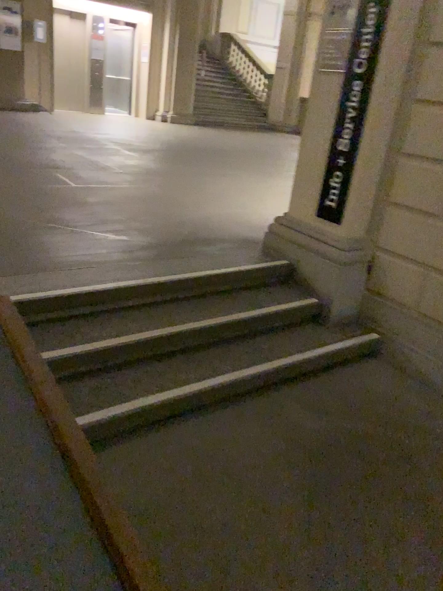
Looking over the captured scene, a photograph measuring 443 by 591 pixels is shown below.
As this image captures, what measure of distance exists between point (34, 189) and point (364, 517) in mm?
3702

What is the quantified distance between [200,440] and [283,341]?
0.87 meters

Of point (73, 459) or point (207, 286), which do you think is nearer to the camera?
point (73, 459)

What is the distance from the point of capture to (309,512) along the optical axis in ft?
6.03

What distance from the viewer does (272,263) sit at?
10.3 ft

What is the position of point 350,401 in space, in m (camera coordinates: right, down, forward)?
(0.68, 0.59, 2.56)

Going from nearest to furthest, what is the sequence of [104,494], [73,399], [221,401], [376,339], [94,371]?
[104,494] → [73,399] → [94,371] → [221,401] → [376,339]

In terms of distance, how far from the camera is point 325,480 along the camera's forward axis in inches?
79.1

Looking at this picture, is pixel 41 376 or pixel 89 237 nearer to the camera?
pixel 41 376

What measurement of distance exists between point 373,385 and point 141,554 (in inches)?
64.3

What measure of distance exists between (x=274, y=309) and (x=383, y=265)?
74cm

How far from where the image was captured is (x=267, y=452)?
83.5 inches

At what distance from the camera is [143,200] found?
4340 millimetres

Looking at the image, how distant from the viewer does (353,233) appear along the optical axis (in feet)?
9.76

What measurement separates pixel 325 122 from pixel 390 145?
0.42 meters

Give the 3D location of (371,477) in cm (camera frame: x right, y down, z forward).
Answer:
(63, 79, 205)

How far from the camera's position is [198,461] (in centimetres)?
202

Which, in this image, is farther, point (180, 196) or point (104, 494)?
point (180, 196)

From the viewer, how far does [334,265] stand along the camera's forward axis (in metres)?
2.96

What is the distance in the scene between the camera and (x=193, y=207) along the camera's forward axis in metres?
4.30

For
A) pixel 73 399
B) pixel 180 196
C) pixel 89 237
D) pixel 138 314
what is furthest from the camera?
pixel 180 196

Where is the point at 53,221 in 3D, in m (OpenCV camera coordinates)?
(-1.19, -0.48, 3.49)

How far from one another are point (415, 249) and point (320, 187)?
720mm
